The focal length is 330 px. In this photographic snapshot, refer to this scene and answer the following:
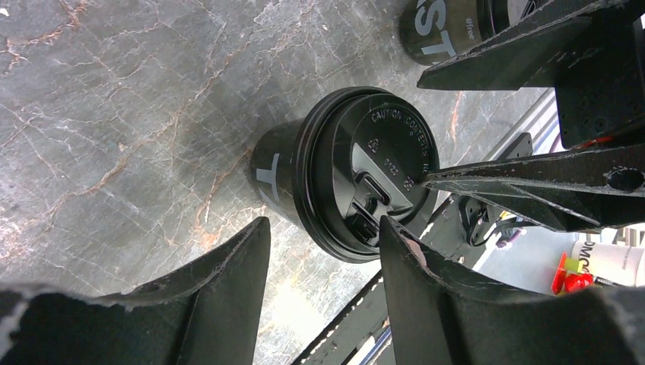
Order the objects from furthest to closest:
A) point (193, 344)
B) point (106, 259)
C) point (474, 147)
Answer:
1. point (474, 147)
2. point (106, 259)
3. point (193, 344)

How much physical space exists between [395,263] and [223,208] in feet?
0.482

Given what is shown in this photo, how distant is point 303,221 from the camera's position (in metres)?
0.147

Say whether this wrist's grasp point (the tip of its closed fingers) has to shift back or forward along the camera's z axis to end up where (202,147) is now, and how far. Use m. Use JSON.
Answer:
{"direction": "forward", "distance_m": 0.060}

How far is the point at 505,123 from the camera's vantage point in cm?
46.1

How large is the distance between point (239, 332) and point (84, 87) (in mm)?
157

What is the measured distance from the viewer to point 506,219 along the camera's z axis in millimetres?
474

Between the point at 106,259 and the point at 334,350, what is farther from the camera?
the point at 334,350

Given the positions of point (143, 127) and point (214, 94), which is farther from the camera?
point (214, 94)

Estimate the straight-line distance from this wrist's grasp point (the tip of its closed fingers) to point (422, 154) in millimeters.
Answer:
67

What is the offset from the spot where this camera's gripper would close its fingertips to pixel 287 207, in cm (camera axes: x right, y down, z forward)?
(-1.8, -0.7, 1.8)

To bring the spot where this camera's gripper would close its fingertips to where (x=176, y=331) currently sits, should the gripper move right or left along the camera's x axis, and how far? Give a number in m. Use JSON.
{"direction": "left", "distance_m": 0.024}

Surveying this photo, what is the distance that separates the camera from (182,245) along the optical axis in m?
0.209

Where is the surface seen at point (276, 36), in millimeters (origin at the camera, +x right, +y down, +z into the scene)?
(-36, -104, 232)

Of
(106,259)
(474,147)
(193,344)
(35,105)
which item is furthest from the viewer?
(474,147)

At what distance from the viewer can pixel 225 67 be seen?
213mm

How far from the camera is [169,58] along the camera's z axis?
0.630 feet

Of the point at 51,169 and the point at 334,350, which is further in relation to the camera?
the point at 334,350

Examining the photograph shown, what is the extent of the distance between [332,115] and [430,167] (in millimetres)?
65

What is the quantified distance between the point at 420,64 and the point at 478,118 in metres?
0.134

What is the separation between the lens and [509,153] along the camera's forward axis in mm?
463

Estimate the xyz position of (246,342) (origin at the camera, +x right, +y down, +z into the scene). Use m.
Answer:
(-0.026, 0.050, 0.103)

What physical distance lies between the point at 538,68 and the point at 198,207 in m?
0.211

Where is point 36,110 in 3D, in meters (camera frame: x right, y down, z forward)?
(-0.142, -0.036, 0.159)

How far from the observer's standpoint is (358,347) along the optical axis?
32.3 centimetres

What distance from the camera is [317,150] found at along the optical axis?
0.474 ft

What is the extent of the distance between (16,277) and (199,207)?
0.305 feet
